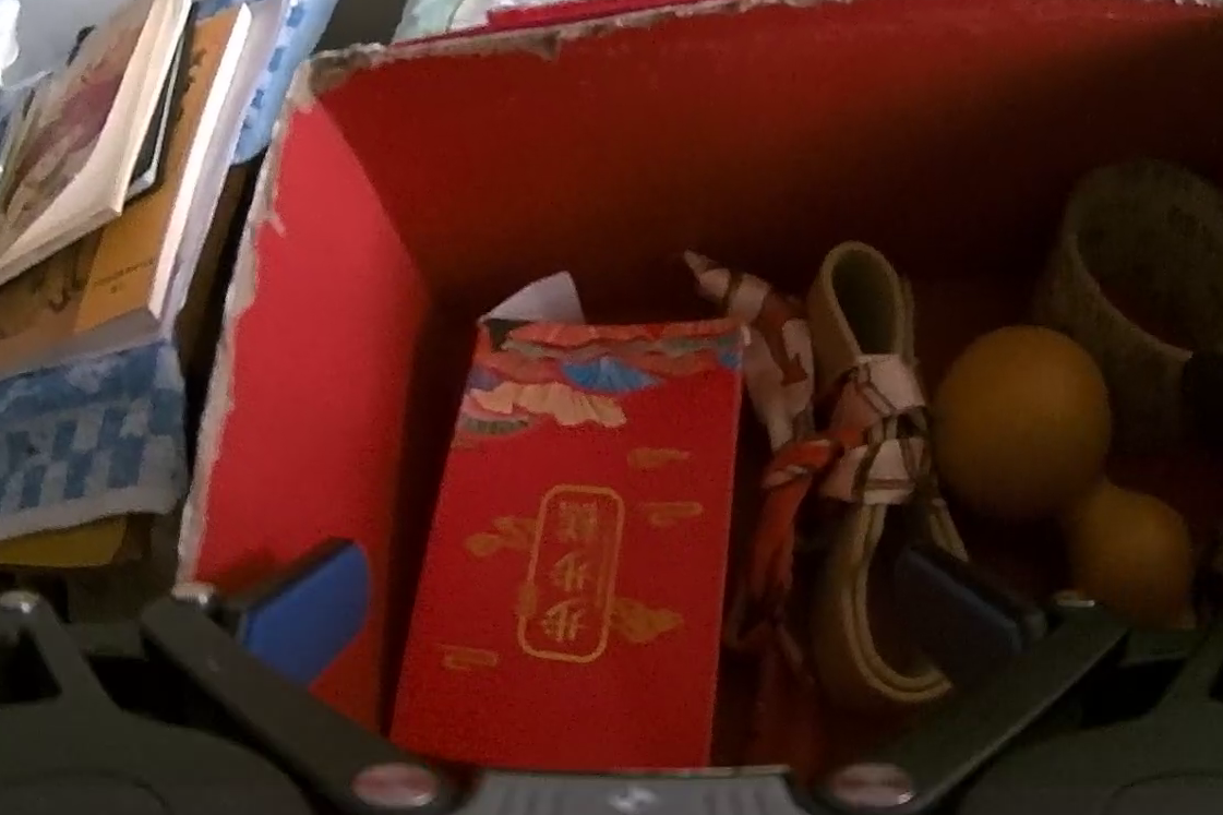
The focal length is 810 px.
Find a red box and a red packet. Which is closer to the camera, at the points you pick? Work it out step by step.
Red box: pixel (931, 120), depth ≈ 21.2 cm
Red packet: pixel (567, 618), depth ≈ 19.1 cm
Depths: 19.1 < 21.2
Closer: red packet
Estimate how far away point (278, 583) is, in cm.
10.9
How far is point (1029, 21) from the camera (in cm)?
18.2
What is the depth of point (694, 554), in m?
0.196
